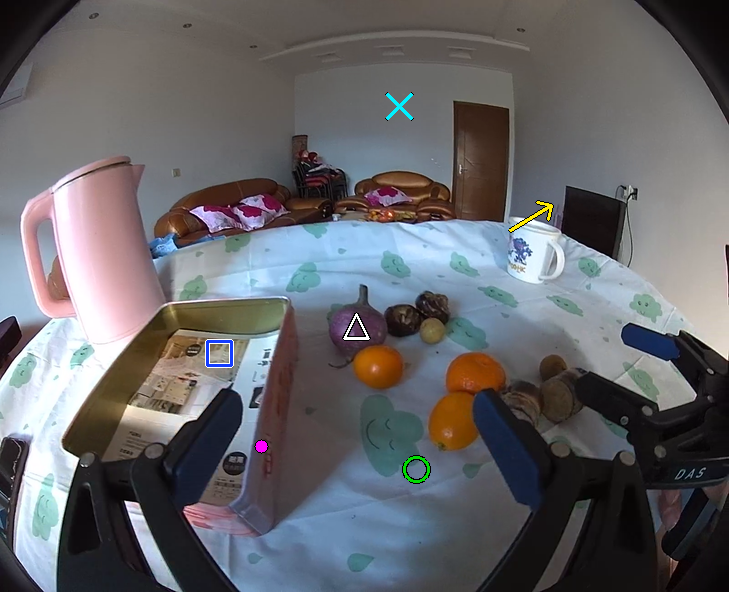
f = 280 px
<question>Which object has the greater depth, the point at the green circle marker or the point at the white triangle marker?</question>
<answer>the point at the white triangle marker</answer>
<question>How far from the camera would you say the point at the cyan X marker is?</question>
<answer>338.0 cm</answer>
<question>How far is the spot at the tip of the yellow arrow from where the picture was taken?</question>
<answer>229.7 cm</answer>
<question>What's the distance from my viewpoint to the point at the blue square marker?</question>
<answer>25.0 cm</answer>
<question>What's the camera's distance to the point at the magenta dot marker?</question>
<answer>12.6 cm</answer>
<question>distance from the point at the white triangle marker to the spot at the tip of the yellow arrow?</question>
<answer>315.9 cm</answer>
